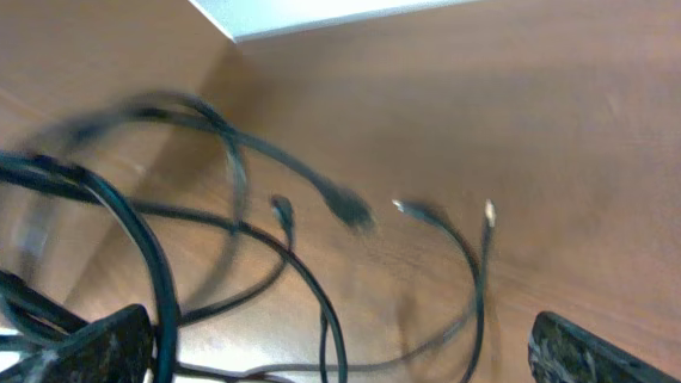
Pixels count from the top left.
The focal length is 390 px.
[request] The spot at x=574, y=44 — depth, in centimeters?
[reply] It's 42.4 cm away.
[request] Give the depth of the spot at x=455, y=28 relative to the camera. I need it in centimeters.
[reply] The camera is 54.7 cm from the spot at x=455, y=28.
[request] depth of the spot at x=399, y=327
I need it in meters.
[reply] The depth is 0.386 m.
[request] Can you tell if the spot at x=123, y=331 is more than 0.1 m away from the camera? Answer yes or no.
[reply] no
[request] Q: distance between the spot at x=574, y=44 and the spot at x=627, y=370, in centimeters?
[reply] roughly 45.8 cm
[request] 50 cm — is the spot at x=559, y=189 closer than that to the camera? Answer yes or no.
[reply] yes
